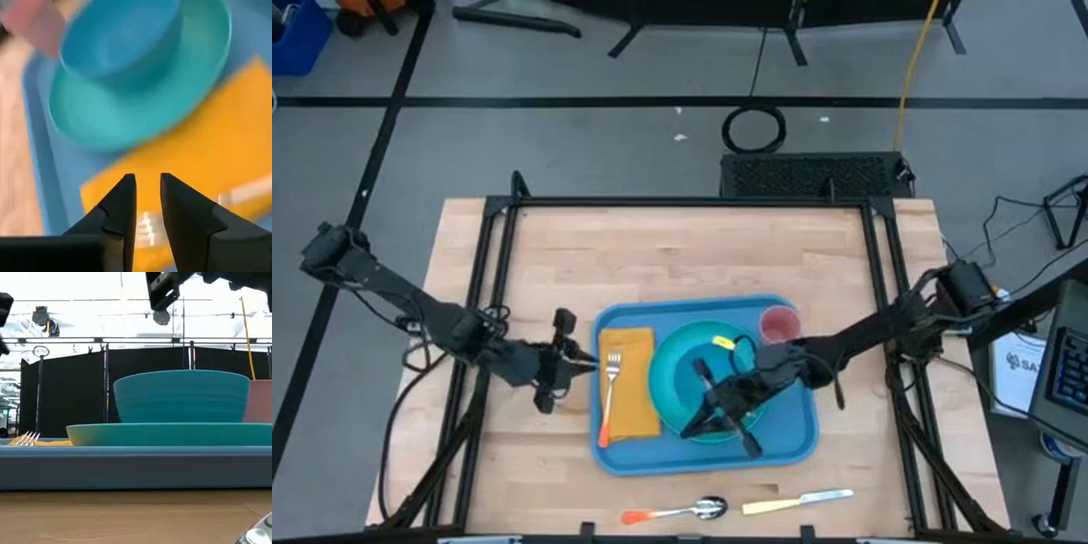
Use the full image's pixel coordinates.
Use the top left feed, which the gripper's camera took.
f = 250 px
With respect to the fingers, the blue bowl at <120, 38> is located on the left.
Looking down the gripper's axis, the fingertips are behind the blue bowl at <120, 38> by 253 mm.
Looking through the wrist camera, the vertical separation between the gripper's forward line and the blue bowl at <120, 38> is 70 mm up.
